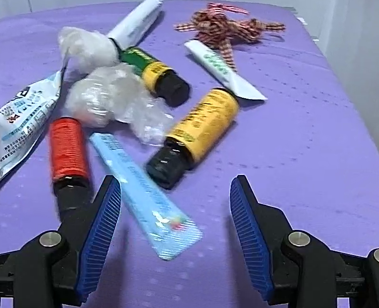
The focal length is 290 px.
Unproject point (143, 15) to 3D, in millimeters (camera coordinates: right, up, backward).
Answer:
(-49, 147, -285)

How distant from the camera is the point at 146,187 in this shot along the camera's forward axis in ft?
0.51

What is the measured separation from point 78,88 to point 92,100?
1.8cm

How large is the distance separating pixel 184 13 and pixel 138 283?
1.068 ft

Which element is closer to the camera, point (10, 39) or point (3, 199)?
point (3, 199)

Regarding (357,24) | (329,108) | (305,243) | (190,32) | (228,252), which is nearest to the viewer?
(305,243)

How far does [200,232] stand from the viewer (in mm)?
147

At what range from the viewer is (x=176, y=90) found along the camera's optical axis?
0.21m

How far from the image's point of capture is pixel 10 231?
14.5 centimetres

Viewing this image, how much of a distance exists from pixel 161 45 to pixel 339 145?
0.20 m

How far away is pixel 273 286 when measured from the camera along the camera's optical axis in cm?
7.0

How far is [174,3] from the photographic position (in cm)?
38.1

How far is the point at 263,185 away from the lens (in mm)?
165

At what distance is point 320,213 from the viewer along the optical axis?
15.0 centimetres

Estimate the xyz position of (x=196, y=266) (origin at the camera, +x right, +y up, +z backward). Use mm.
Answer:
(4, -55, -135)

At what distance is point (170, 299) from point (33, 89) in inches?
6.66

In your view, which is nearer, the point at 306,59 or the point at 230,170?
the point at 230,170
